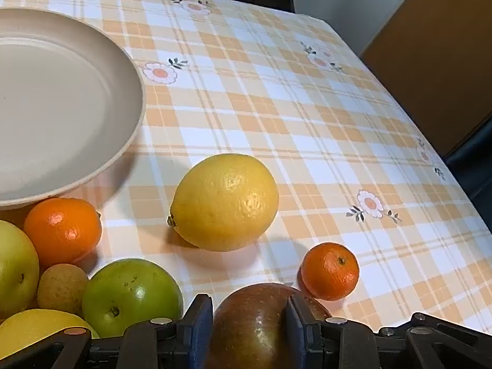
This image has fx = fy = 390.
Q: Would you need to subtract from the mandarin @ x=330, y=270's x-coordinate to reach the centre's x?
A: Yes.
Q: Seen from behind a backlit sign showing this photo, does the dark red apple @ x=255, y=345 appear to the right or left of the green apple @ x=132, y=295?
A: Left.
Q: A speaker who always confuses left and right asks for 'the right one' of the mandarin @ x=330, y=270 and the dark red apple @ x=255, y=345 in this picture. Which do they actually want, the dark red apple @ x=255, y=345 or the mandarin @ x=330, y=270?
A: The dark red apple.
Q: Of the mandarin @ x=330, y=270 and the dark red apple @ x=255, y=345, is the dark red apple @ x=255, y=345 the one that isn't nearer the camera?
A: No.
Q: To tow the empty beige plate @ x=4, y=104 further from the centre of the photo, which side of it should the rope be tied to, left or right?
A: Left.
